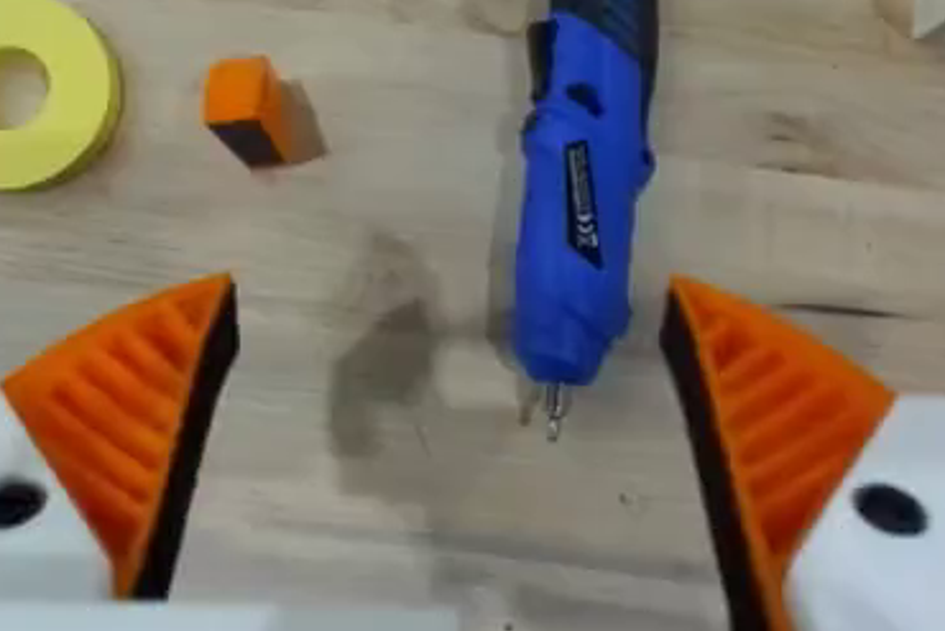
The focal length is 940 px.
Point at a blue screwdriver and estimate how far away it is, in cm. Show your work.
Location: (593, 47)
Edges: (528, 169), (650, 174)
Apparent size = √((650 - 528)² + (174 - 169)²) = 122 px
True size ≈ 5.2 cm
Depth = focal length × true size / apparent size = 940 × 5.2 / 122 = 40.1 cm
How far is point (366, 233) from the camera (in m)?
0.417
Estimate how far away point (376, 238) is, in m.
0.417
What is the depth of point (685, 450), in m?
0.406
